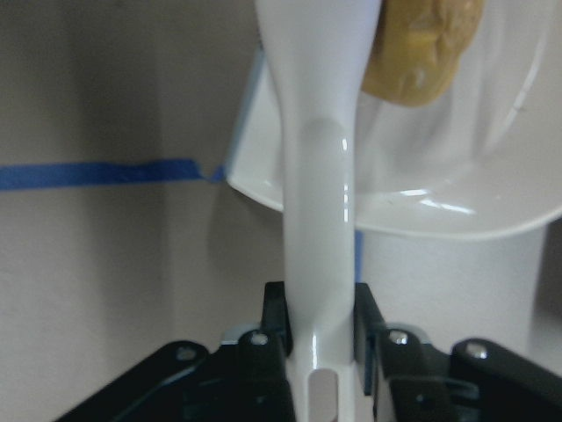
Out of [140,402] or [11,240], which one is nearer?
[140,402]

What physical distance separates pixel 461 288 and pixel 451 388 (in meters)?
0.179

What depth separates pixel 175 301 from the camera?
19.6cm

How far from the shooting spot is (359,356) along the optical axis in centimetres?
13.5

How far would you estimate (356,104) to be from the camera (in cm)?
13.8

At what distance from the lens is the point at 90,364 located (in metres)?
0.186

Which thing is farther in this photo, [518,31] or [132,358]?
[518,31]

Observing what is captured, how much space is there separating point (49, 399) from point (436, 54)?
0.770ft

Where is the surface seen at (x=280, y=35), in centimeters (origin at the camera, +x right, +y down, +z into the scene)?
(-0.2, -5.5, 12.9)

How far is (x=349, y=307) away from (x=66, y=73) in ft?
0.456

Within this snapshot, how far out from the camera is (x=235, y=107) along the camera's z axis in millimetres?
187

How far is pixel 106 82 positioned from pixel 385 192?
0.149 meters

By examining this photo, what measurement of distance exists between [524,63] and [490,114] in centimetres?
3.7

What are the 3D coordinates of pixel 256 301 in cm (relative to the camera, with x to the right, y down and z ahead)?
(-1.6, 4.8, 21.3)

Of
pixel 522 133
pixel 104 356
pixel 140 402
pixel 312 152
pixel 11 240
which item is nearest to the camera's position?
pixel 140 402

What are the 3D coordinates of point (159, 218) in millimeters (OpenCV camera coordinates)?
(-58, 4, 185)

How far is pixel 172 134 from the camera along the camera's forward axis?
179 millimetres

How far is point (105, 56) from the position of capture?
16.3 cm

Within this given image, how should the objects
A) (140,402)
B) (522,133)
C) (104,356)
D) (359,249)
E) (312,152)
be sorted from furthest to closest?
(522,133) → (359,249) → (104,356) → (312,152) → (140,402)

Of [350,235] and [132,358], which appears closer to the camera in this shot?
[350,235]

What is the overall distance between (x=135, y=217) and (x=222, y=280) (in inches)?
2.05

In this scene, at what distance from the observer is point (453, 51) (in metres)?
0.192

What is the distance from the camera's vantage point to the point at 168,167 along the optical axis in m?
0.181
